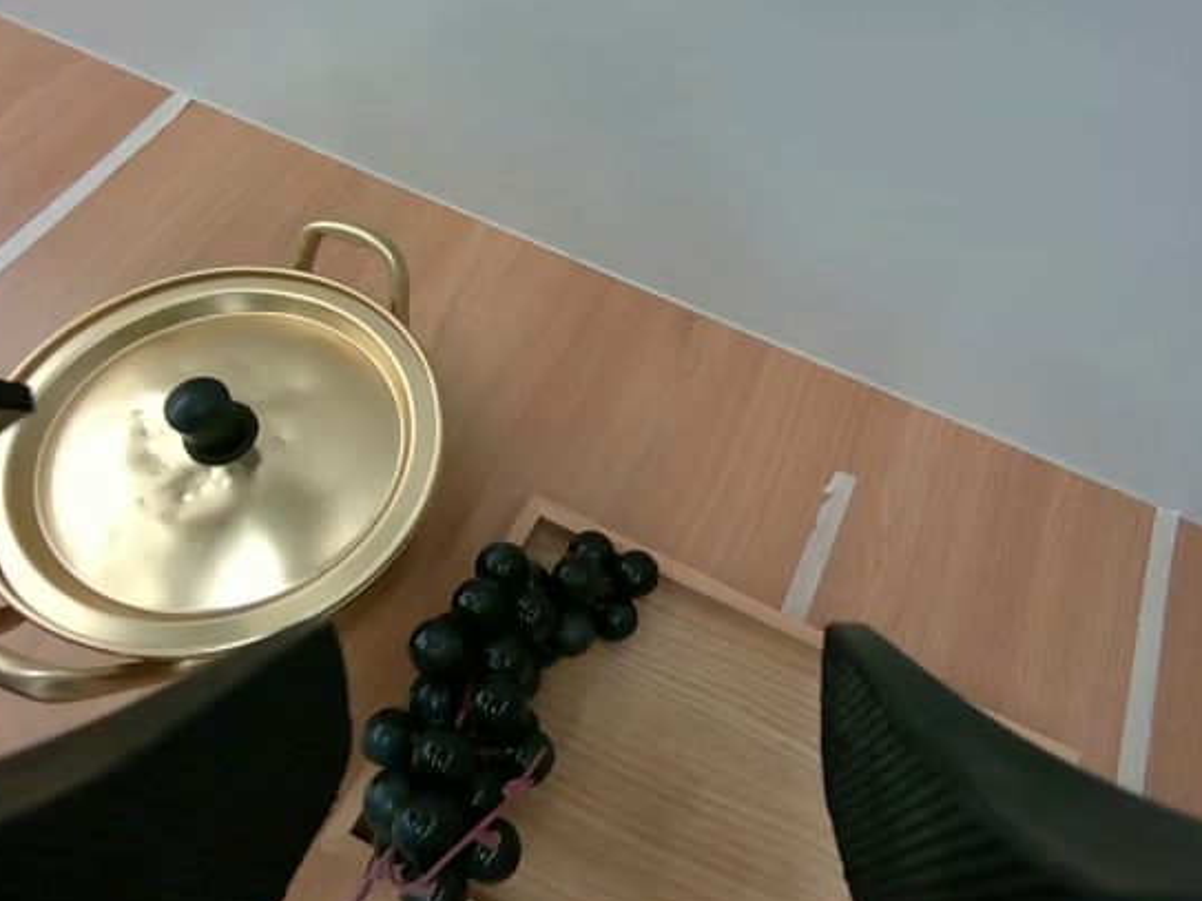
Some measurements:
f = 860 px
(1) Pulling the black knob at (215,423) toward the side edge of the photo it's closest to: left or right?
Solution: Left
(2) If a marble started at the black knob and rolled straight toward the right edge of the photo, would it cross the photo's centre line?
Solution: Yes
